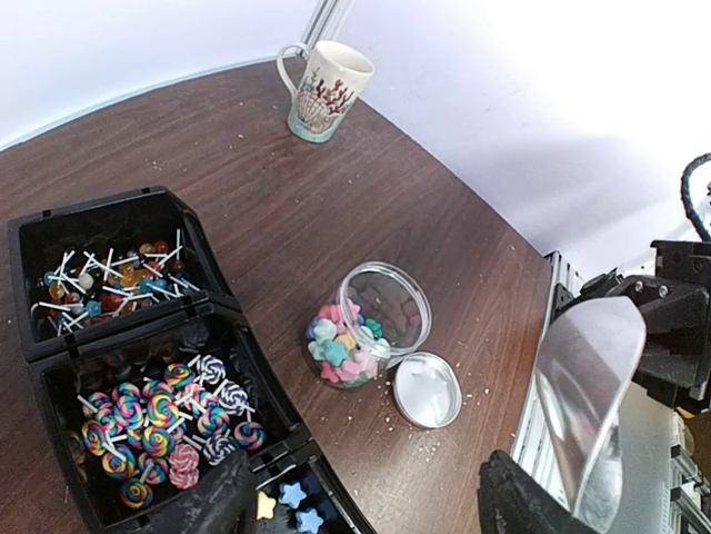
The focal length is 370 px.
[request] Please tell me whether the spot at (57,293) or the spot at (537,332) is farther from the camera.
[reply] The spot at (537,332)
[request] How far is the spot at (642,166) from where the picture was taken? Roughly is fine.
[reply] Approx. 56 centimeters
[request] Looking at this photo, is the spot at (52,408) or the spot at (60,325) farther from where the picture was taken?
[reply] The spot at (60,325)
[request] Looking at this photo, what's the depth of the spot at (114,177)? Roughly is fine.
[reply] Approx. 35 centimeters
